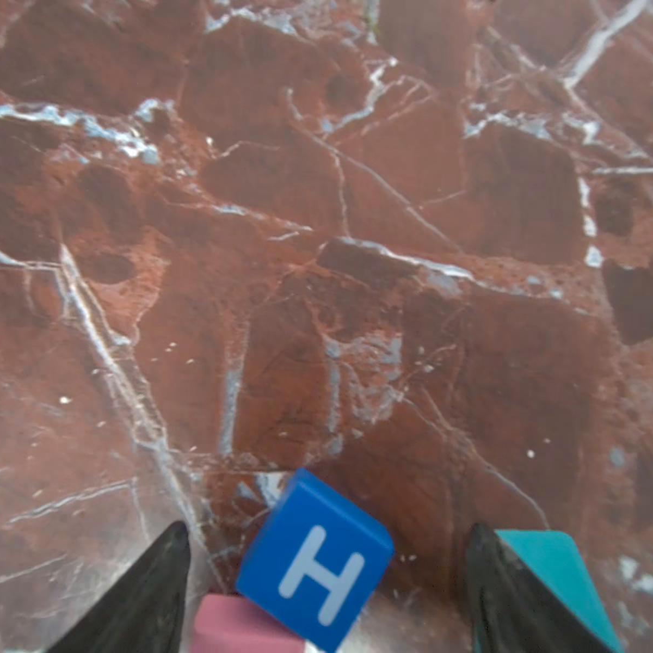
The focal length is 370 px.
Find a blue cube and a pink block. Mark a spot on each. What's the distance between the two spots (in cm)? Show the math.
Blue cube: pixel (320, 552), depth ≈ 9.4 cm
Pink block: pixel (233, 627), depth ≈ 9.3 cm
Offset in the image plane ≈ 2.8 cm
Depth offset = 9.4 - 9.3 = 0.1 cm
Total distance = √(offset in the image plane² + depth offset²) = √(2.8² + 0.1²) = 2.8 cm
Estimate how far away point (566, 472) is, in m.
0.112
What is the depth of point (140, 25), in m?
0.118
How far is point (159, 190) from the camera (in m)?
0.114
